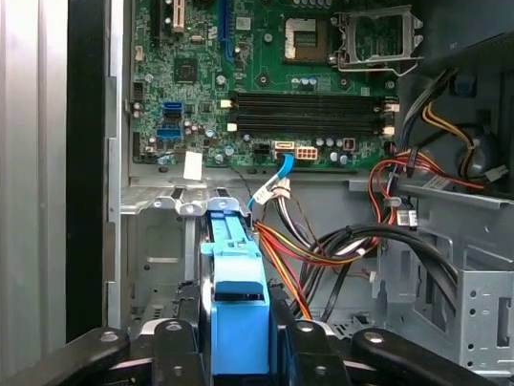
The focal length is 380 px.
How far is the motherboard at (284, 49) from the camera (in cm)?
33.4
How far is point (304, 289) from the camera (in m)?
0.308
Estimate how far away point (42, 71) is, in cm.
36.0
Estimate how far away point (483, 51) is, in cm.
27.5
